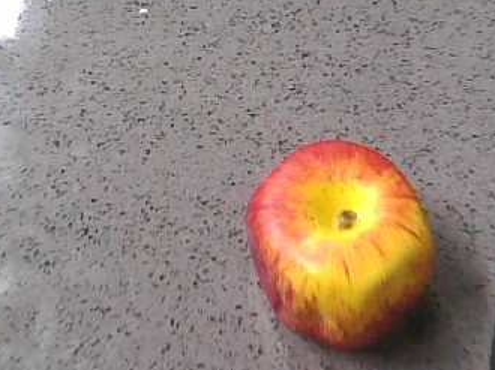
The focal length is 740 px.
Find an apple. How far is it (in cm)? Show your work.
Pixel: (339, 231)
Opposite edges: (269, 174), (406, 310)
Size in pixels = √((406 − 269)² + (310 − 174)²) = 193 px
True size ≈ 7.2 cm
Distance from the camera = focal length × true size ÷ size in pixels = 740 × 7.2 ÷ 193 = 27.6 cm
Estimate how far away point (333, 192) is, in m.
0.275
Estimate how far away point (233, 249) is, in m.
0.330
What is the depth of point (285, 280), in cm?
26.4
